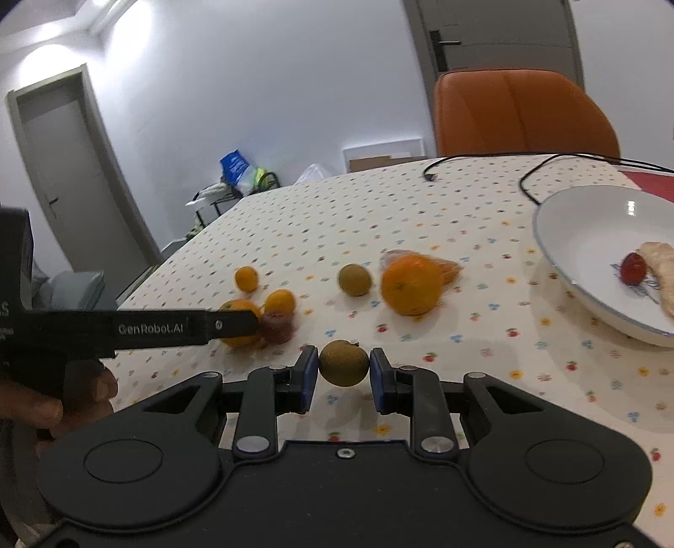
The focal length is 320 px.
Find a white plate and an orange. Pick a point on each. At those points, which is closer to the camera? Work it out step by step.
White plate: pixel (586, 229), depth ≈ 21.9 cm
Orange: pixel (413, 280), depth ≈ 19.9 cm
Comparison: 19.9 < 21.9
Answer: orange
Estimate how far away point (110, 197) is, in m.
2.099
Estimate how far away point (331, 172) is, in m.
1.802
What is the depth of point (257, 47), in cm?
142.1
